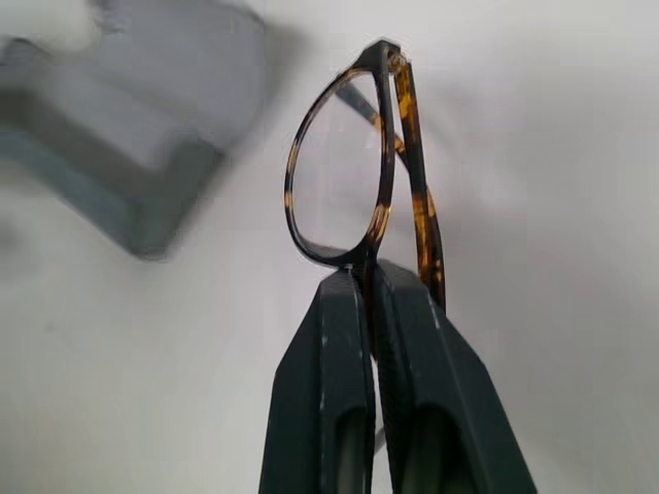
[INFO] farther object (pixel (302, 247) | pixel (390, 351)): pixel (302, 247)
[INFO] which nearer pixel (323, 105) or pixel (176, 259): pixel (323, 105)
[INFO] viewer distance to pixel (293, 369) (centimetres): 6.5
